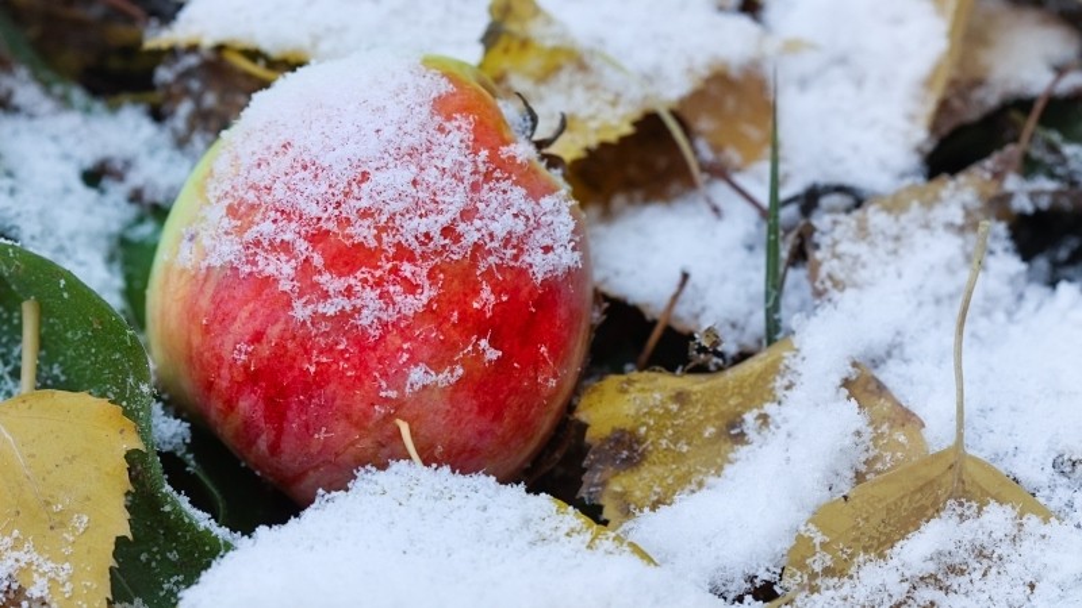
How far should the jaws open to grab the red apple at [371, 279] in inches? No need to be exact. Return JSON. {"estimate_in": 3}
